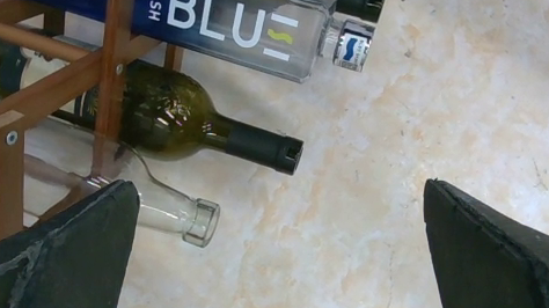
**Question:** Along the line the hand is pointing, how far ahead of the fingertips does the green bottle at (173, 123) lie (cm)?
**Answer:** The green bottle at (173, 123): 17.3 cm.

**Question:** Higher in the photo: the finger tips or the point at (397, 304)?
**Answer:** In the photo, the finger tips appear higher than the point at (397, 304).

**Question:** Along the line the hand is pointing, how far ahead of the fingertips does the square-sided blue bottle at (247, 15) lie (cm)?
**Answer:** The square-sided blue bottle at (247, 15): 19.7 cm.

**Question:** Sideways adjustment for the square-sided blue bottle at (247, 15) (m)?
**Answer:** About 0.021 m to the left.

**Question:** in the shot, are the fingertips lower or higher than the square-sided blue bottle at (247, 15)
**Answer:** In the shot, the fingertips appear lower than the square-sided blue bottle at (247, 15).

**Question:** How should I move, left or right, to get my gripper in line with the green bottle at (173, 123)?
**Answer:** Left for the green bottle at (173, 123).

